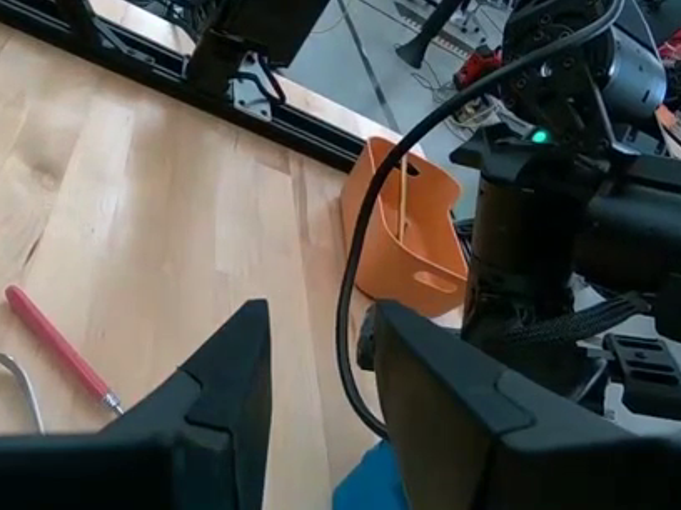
distance camera to the point at (419, 45) ... 178.5 in
range to the point at (426, 362) ... 3.1 in
real distance the point at (656, 309) to the point at (523, 197) ... 3.1 in
farthest of the point at (656, 309) and the point at (523, 197) ... the point at (523, 197)
